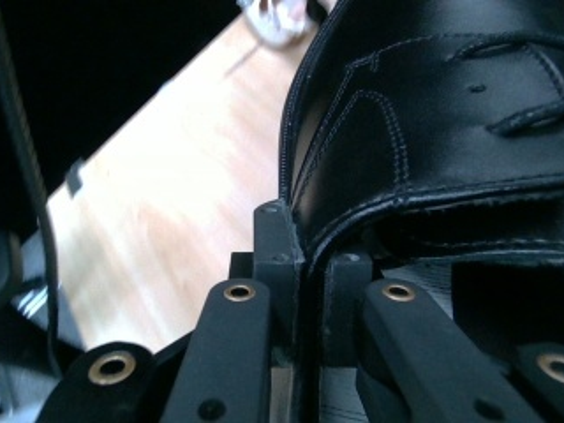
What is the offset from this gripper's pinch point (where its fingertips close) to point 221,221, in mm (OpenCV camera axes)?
(-67, 4, 282)

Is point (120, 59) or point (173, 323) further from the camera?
point (120, 59)

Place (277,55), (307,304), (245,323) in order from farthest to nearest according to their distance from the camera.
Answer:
(277,55), (307,304), (245,323)

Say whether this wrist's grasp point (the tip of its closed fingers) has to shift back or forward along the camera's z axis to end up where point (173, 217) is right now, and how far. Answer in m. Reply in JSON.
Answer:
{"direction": "forward", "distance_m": 0.307}

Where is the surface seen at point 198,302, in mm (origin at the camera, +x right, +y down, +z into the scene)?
(-81, 87, 365)

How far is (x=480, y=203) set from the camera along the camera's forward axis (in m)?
0.079

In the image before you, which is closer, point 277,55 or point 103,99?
point 277,55

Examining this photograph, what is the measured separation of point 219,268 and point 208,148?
149 millimetres

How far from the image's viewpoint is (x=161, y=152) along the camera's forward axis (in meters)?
0.470

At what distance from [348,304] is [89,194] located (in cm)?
48.6

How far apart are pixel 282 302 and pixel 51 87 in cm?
56.8

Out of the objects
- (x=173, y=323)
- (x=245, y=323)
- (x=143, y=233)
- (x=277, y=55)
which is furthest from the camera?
(x=277, y=55)

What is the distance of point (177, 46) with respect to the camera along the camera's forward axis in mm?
604

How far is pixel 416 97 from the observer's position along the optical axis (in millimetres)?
95

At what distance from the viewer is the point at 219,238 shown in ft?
1.269

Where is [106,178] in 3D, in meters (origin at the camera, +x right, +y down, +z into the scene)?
(-0.228, -0.042, 0.487)

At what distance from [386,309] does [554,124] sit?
55mm

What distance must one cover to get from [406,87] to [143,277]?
14.37 inches

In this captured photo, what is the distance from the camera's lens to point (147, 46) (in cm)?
57.3

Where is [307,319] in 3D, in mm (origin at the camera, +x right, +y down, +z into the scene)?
(6, 24, 85)

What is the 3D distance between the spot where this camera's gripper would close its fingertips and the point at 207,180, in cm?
32.6

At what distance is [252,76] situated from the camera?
1.537 feet

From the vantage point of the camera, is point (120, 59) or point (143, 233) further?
point (120, 59)

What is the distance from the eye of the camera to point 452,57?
0.098m

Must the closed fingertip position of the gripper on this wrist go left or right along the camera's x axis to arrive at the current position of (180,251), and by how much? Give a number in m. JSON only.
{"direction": "left", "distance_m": 0.110}

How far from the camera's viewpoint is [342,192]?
91 millimetres

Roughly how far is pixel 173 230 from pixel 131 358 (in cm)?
36.6
